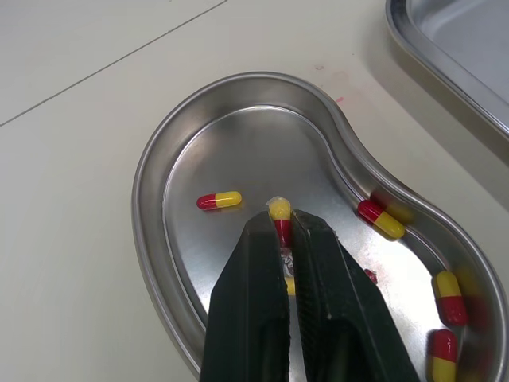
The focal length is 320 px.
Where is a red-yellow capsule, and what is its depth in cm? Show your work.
Position in the image: (368, 210)
Edges: (360, 202), (401, 236)
Span in pixels = √((401 − 360)² + (236 − 202)²) = 53 px
True span ≈ 2.3 cm
Distance from the camera = focal length × true span ÷ span in pixels = 320 × 2.3 ÷ 53 = 13.9 cm
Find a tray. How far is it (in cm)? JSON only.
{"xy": [264, 135], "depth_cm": 17.2}
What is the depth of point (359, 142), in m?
0.142
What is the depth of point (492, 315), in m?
0.110
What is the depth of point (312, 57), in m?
0.195
